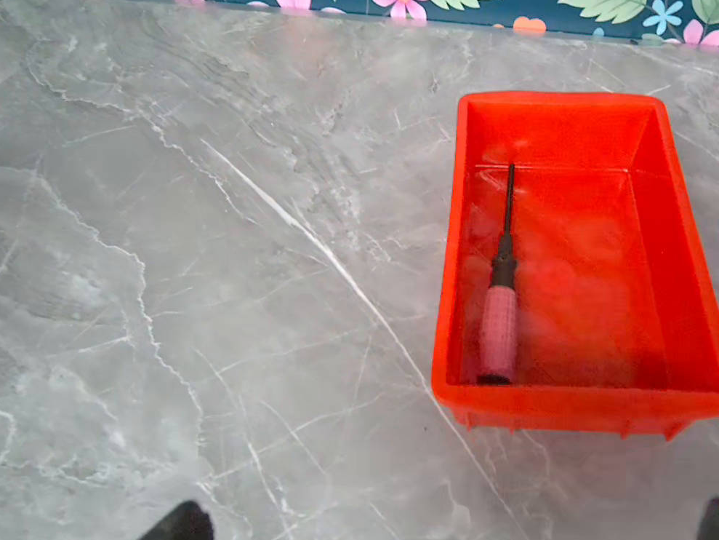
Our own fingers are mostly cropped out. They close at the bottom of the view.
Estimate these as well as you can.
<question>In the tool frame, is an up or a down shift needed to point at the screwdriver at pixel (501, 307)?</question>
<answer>down</answer>
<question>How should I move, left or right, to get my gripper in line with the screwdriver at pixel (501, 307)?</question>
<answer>right</answer>
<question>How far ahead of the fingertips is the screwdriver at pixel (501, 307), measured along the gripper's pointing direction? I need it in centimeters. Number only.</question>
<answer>17</answer>
